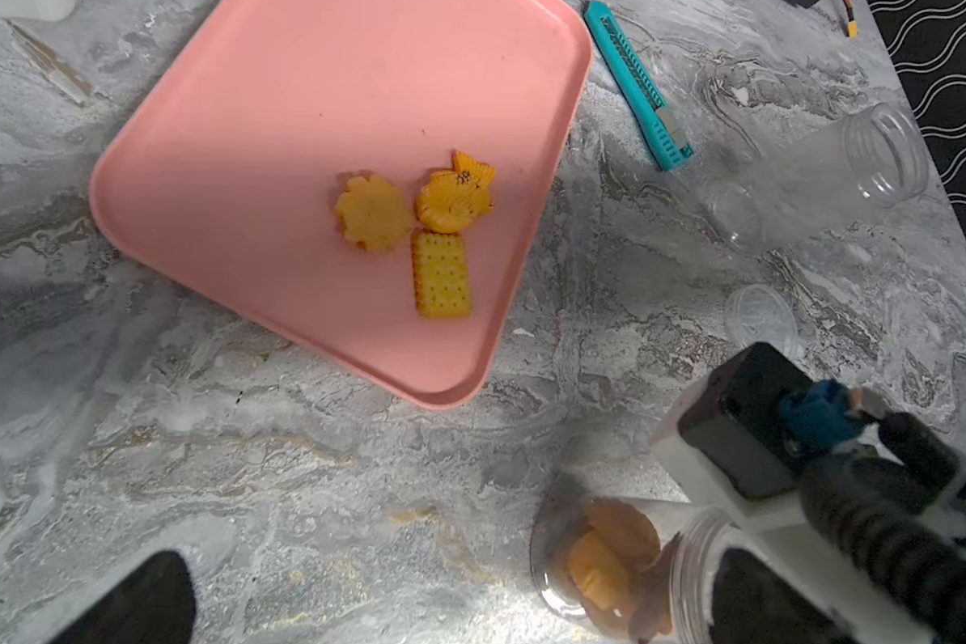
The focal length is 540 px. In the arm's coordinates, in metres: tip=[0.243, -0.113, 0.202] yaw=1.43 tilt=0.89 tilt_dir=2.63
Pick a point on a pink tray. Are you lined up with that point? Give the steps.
Pink tray: pixel (321, 32)
Going straight down, the gripper lands at: (293, 525)
Gap right in the picture ≈ -0.011 m, ignoring height (the point only appears right of the landing spot because of the viewpoint)
Gap up in the picture ≈ 0.261 m
Picture right, in the arm's axes = (cos(yaw), sin(yaw)) = (cos(1.43), sin(1.43)) = (0.140, 0.990)
Picture up, in the arm's axes = (-sin(yaw), cos(yaw)) = (-0.990, 0.140)
Move = gap right · picture right + gap up · picture up = -0.011 · (0.140, 0.990) + 0.261 · (-0.990, 0.140) = (-0.260, 0.026) m
Goal = tip + move = (0.243, -0.113) + (-0.260, 0.026) = (-0.017, -0.087) m
Distance to move = √((-0.260)² + 0.026²) = 0.261 m
Lined up (within 0.02 m)? 0.261 ≥ 0.02, so no
